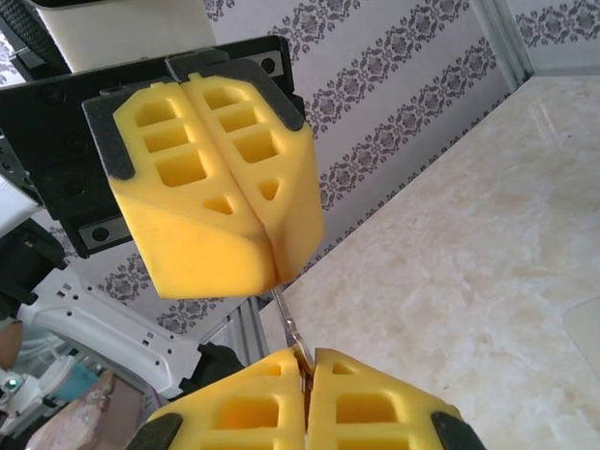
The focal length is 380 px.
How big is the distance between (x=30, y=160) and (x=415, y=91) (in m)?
0.76

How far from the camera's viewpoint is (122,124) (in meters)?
0.10

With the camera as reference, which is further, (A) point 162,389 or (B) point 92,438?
(B) point 92,438

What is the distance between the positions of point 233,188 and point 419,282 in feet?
1.64

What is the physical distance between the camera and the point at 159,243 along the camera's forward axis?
0.09m

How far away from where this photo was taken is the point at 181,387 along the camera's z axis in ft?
1.45

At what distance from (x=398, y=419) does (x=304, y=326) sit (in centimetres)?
58.6

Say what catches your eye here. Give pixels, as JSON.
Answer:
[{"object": "thin key", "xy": [288, 325]}]

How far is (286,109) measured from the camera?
10.4cm

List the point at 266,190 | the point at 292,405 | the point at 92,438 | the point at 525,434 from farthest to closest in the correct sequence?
the point at 92,438, the point at 525,434, the point at 266,190, the point at 292,405

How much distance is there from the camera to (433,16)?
0.72 metres

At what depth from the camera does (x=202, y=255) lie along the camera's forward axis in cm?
8.4

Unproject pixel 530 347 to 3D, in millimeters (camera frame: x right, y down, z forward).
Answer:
(231, 123, 377)

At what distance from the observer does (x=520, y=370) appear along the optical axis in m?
0.37

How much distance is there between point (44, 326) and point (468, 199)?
1.935ft

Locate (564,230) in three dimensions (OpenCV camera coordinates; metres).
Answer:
(0.313, 0.007, 0.446)

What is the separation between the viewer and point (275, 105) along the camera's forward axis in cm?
10.5

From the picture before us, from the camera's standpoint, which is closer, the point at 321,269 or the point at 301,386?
the point at 301,386
